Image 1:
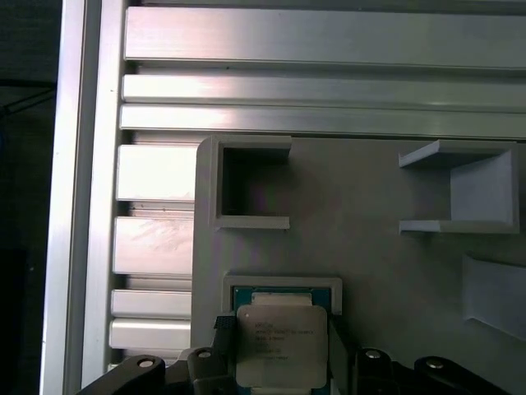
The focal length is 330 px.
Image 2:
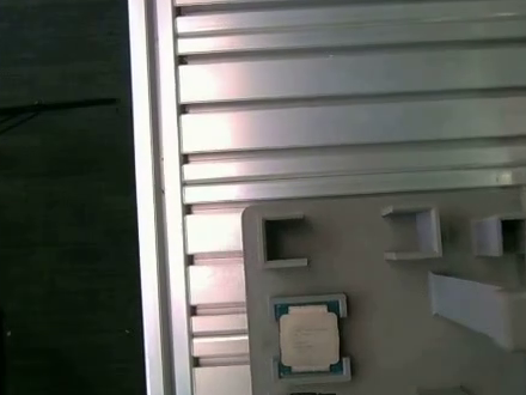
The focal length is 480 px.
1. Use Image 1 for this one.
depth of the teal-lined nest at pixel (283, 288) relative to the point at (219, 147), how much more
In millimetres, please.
24
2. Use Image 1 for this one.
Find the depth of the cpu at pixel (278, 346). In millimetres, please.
151
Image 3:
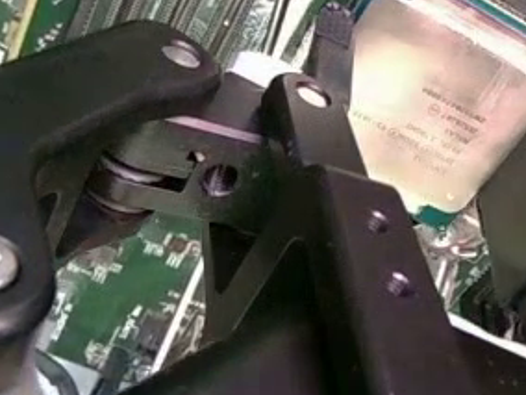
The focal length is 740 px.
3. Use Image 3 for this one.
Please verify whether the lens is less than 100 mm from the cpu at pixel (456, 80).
No
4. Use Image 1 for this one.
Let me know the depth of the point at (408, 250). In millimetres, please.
170
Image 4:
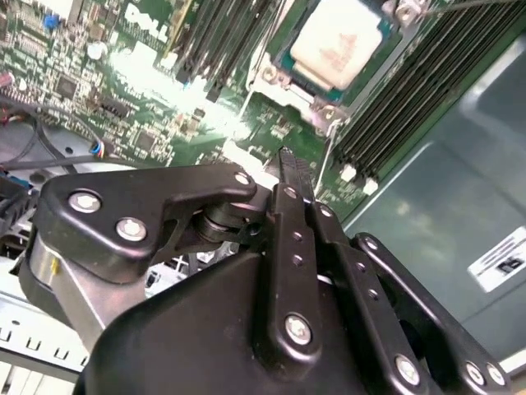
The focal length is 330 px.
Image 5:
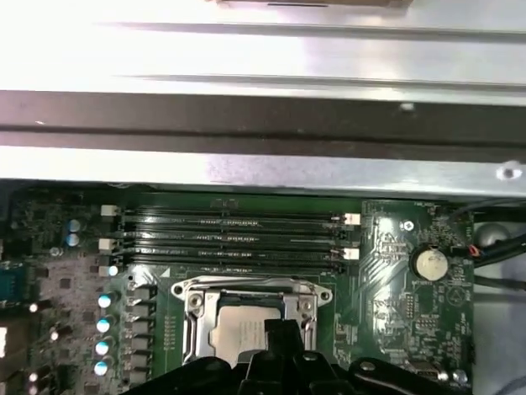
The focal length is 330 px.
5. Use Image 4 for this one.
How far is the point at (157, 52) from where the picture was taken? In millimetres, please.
200
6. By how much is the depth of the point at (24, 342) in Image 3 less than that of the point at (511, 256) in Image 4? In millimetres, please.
74
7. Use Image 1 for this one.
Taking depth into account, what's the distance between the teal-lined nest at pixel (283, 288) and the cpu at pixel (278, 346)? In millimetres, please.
26
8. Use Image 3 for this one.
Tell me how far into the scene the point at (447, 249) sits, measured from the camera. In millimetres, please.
188
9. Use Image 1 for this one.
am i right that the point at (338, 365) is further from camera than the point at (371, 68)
No
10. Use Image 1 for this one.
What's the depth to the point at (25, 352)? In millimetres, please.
989
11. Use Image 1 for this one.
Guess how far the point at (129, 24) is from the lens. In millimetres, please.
184
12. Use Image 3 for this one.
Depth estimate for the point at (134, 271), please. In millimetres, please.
216
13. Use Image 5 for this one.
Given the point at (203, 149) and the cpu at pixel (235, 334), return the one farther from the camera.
cpu at pixel (235, 334)
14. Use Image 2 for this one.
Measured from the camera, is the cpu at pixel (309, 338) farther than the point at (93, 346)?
No
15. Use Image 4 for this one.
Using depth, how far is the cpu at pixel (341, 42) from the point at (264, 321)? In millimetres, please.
176
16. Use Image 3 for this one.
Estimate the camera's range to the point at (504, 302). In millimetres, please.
133
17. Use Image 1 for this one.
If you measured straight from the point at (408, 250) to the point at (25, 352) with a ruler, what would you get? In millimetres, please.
1226
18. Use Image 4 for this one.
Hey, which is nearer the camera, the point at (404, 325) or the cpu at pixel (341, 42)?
point at (404, 325)
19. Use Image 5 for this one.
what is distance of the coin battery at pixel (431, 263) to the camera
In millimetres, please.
208
